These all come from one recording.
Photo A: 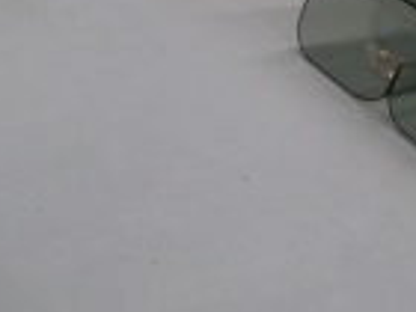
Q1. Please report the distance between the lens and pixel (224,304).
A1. 7 inches

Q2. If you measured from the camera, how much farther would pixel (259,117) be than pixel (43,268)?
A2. 4 inches

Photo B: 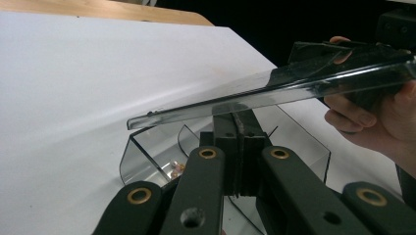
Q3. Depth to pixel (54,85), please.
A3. 7 inches

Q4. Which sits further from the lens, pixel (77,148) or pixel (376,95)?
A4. Pixel (376,95)

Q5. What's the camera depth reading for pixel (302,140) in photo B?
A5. 10 inches

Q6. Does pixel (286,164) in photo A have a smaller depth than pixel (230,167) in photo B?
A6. No

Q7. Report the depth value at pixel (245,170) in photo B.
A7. 3 inches

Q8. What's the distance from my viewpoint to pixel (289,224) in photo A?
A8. 8 inches

